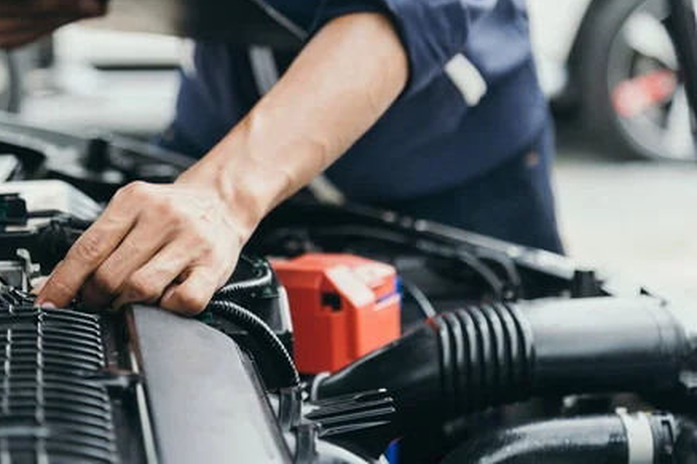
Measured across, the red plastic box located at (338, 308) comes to 9 cm.
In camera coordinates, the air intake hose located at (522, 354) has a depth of 118 cm.
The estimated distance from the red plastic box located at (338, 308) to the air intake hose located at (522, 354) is 14 cm.
